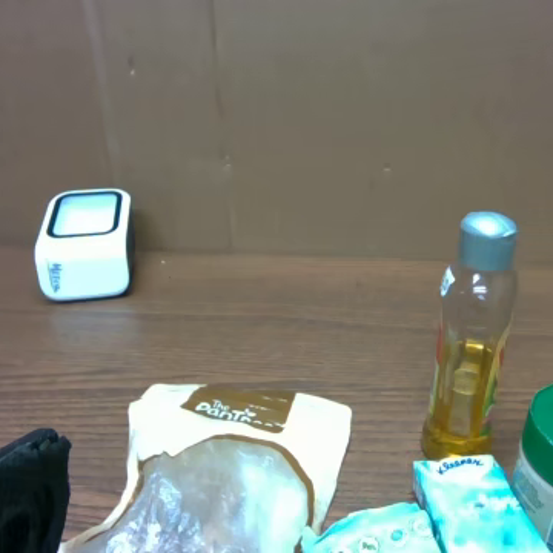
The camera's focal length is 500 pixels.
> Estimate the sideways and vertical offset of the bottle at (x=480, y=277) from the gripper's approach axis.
It's 8.3 cm to the right and 4.5 cm down in the gripper's frame.
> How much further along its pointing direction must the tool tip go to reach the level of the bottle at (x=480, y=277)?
Still 18.0 cm.
